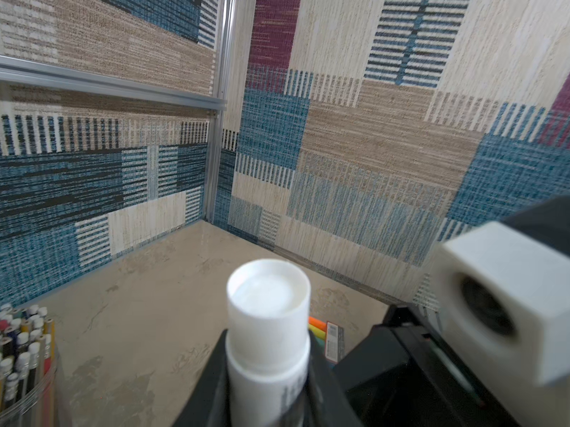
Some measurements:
Q1. If I'm looking through this camera, how far away is the upright white glue stick at (x=269, y=333) (millimetres)? Leave out the unit.
A1. 60

Q2. How far into the scene is the spot at pixel (x=211, y=15), counting from the camera (millimetres)? Leave out the unit.
A2. 629

Q3. Estimate the camera's range to the spot at pixel (x=540, y=167). (in millimetres) Leave out the unit.
A3. 536

Q4. checking depth order, the spot at pixel (x=508, y=100) or the spot at pixel (x=77, y=314) nearer the camera?
A4. spot at pixel (x=77, y=314)

Q5. What depth would a depth sensor at the camera report for the spot at pixel (x=338, y=106) (millimetres)? Leave out the unit.
A5. 636

